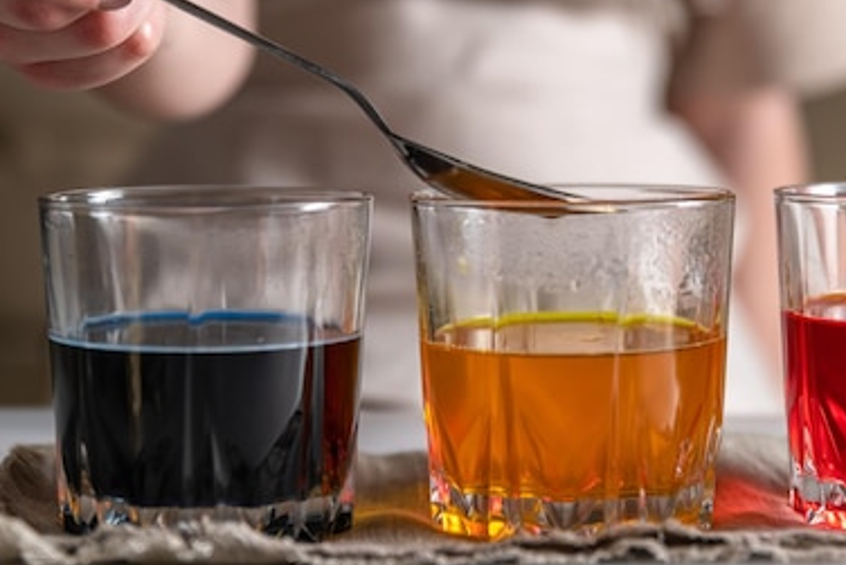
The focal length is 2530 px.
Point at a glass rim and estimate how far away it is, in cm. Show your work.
Pixel: (199, 199)
Endpoints: (37, 199), (370, 199)
Size in pixels = 370 - 37 = 333 px
Actual size ≈ 8.8 cm
Distance from the camera = focal length · actual size / size in pixels = 2530 · 8.8 / 333 = 66.9 cm
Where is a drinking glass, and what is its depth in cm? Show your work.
Pixel: (208, 354)
Endpoints: (185, 187), (226, 516)
Size in pixels = √((226 - 185)² + (516 - 187)²) = 332 px
Actual size ≈ 8.0 cm
Distance from the camera = focal length · actual size / size in pixels = 2530 · 8.0 / 332 = 61.0 cm
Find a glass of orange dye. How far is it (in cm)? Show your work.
Pixel: (574, 359)
Endpoints: (538, 530), (610, 187)
Size in pixels = √((610 - 538)² + (530 - 187)²) = 350 px
Actual size ≈ 8.4 cm
Distance from the camera = focal length · actual size / size in pixels = 2530 · 8.4 / 350 = 60.7 cm
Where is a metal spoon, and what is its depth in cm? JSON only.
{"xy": [408, 149], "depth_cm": 65.9}
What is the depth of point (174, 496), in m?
0.597
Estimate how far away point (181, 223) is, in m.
0.606
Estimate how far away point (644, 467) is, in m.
0.607
